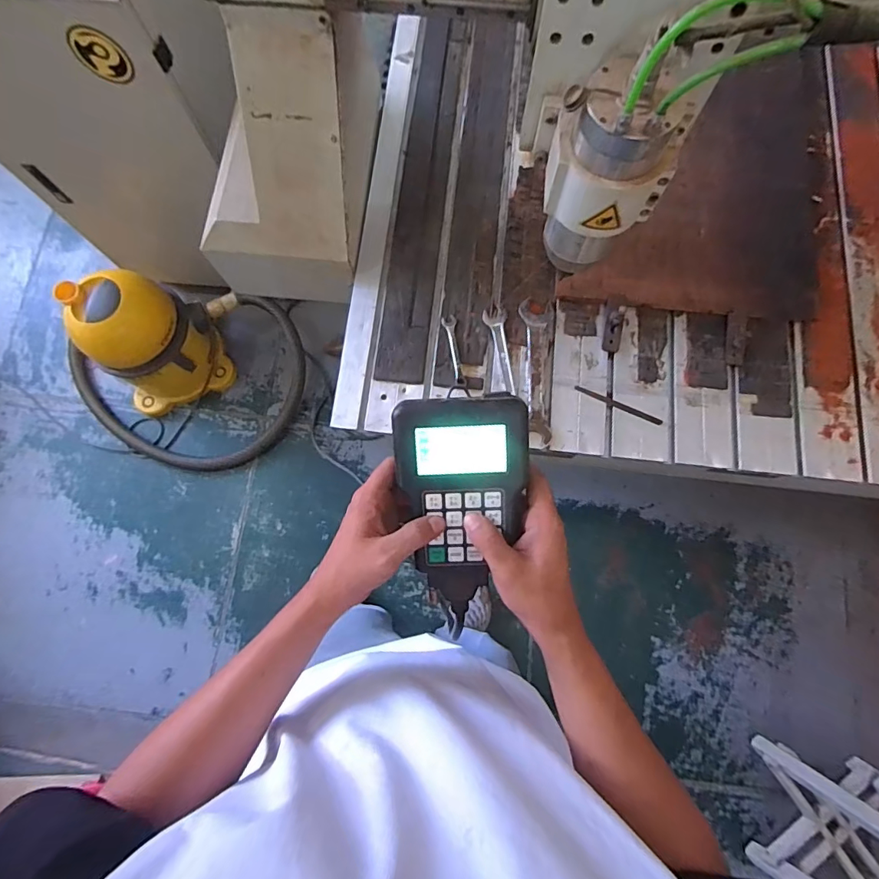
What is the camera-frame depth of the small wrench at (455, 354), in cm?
80.1
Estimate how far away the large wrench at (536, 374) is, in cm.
78.8
